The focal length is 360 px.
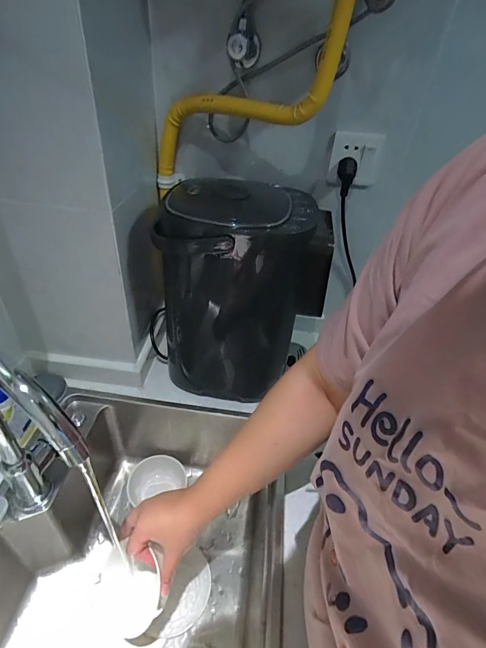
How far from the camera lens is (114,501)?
2.384 feet

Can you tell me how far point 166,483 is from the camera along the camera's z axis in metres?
0.768

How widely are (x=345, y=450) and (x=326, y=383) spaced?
0.544 ft

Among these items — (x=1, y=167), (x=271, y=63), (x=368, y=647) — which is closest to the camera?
(x=368, y=647)

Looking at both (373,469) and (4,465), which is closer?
(373,469)

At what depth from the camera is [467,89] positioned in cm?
57.6

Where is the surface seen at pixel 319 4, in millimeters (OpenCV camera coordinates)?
(112, -467, 530)

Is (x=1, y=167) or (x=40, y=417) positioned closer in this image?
(x=40, y=417)

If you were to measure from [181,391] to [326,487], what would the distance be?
460 millimetres

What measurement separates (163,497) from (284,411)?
8.82 inches

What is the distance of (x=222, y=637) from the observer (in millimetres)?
579

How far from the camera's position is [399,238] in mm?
297

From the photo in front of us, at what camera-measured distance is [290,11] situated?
1.674 feet

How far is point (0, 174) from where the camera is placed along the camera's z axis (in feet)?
1.620

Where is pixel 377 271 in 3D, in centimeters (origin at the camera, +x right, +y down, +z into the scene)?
(11.9, -4.6, 32.1)

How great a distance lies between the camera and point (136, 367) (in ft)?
2.306

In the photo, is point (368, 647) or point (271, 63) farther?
point (271, 63)

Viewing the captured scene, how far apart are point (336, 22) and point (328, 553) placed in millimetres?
601

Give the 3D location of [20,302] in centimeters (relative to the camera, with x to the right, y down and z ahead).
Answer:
(-39.9, -3.9, 65.0)

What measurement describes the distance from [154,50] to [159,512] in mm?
652

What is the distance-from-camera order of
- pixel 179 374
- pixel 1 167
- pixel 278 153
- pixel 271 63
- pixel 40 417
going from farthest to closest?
pixel 179 374 > pixel 278 153 > pixel 271 63 > pixel 1 167 > pixel 40 417

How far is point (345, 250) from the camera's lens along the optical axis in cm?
71.4

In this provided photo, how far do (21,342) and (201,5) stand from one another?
0.627 metres
